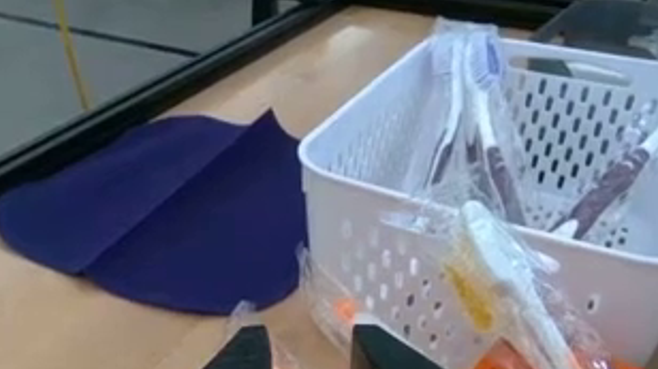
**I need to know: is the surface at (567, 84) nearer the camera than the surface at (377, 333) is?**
Nope.

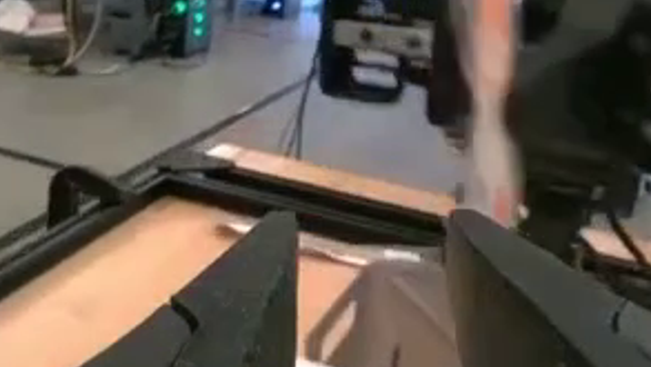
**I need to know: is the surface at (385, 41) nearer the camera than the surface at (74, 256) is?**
Yep.

